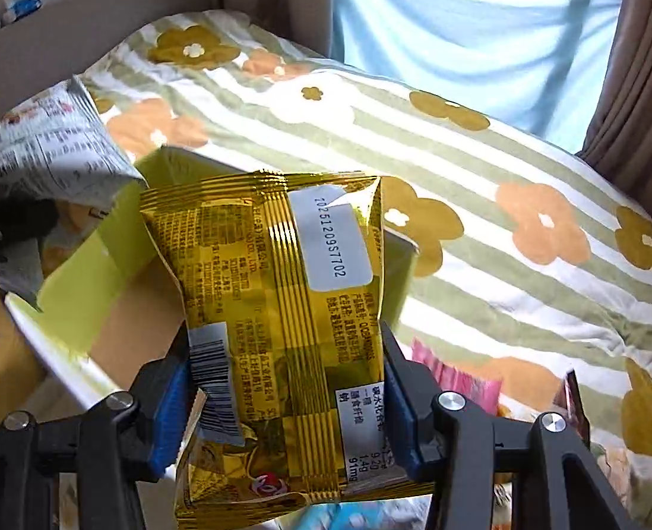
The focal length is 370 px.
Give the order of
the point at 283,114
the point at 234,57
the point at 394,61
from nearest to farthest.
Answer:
the point at 283,114 < the point at 234,57 < the point at 394,61

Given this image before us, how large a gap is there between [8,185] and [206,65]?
44.24 inches

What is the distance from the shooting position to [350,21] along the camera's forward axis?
1271 millimetres

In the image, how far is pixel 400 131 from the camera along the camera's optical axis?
951 millimetres

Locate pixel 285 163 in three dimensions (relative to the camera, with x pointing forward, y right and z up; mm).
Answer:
(839, -93, 240)

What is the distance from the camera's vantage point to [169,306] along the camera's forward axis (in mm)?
389

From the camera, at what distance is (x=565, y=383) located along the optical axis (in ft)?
1.03

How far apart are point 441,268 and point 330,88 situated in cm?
66.8

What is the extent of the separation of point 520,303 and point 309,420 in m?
0.71

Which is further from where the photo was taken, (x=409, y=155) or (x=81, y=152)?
(x=409, y=155)

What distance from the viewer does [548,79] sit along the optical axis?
1046 mm

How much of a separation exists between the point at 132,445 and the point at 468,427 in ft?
0.24

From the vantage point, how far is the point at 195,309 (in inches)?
3.63

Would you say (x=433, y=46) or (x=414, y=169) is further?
(x=433, y=46)

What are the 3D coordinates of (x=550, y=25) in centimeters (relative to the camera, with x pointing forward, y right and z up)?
(89.4, 83.3, 80.4)

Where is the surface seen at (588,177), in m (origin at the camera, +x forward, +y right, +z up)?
(0.904, 0.839, 0.248)

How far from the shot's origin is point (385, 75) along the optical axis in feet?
4.53

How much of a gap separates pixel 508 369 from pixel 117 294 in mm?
592

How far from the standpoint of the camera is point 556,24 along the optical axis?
88.1cm

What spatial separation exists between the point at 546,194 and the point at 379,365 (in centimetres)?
97.6

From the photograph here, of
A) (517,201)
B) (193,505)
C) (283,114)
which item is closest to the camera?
(193,505)

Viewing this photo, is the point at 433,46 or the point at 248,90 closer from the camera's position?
the point at 248,90

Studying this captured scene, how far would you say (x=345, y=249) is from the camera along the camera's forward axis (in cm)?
10.0
